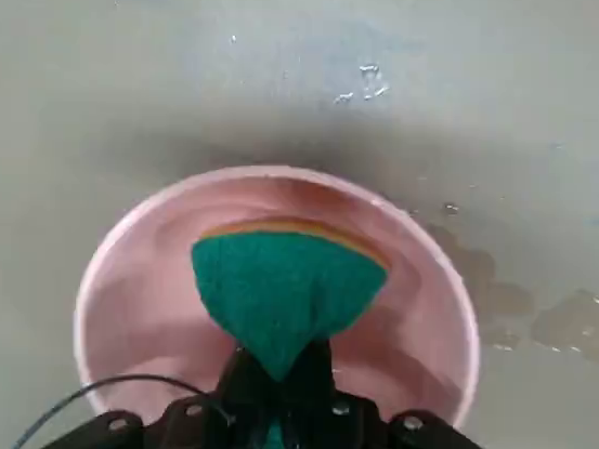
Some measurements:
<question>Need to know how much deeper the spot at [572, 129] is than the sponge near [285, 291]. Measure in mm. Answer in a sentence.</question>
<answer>Taking the sponge near [285, 291] as the reference, the spot at [572, 129] is farther away by 30 mm.</answer>
